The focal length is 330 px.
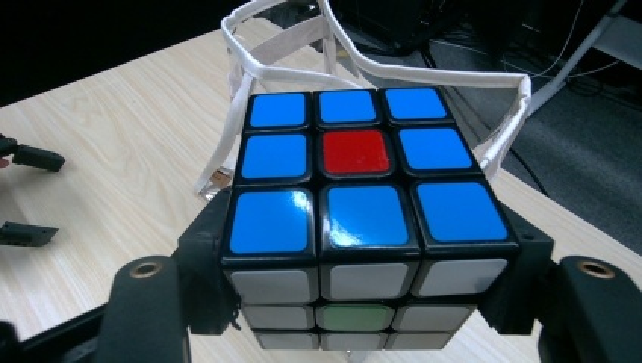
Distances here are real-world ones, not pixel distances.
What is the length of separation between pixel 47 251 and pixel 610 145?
1.987 m

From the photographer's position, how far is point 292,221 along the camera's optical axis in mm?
70

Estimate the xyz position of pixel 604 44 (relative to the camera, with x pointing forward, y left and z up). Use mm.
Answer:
(1461, -1276, 618)

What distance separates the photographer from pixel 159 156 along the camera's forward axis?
0.401m

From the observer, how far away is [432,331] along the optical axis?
0.090 m

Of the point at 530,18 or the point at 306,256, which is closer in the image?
the point at 306,256

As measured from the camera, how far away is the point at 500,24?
5.535 feet

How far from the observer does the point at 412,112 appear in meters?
0.092

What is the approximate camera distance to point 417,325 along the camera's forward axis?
87mm

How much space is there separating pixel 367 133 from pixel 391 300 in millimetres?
42

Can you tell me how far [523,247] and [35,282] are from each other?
0.389 meters

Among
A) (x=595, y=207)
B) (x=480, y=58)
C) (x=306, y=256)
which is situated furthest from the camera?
(x=480, y=58)

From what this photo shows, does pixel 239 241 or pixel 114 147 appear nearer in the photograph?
pixel 239 241

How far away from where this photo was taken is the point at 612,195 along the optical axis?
51.13 inches

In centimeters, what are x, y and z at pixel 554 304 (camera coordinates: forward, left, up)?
(6.4, -4.6, -2.4)

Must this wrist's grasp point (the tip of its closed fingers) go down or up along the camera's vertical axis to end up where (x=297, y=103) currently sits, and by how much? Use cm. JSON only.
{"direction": "up", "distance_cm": 3.1}

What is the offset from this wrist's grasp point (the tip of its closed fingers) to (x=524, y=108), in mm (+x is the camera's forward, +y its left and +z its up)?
(83, -114, 53)

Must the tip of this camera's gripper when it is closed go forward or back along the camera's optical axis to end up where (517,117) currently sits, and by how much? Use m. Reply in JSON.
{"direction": "forward", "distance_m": 0.082}

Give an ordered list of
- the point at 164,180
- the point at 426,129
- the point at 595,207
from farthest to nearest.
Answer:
the point at 595,207
the point at 164,180
the point at 426,129

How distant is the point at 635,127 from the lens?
5.210 ft

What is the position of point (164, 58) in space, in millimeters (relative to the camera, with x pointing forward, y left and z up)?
(518, 246, 197)

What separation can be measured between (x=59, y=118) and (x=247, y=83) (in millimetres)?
348

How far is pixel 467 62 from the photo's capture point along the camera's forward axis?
177.1 cm

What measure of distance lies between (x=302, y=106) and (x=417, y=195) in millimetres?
43

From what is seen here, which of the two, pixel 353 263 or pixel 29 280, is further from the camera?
pixel 29 280

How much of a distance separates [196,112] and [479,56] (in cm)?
183.0

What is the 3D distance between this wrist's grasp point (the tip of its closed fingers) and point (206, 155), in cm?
33.6
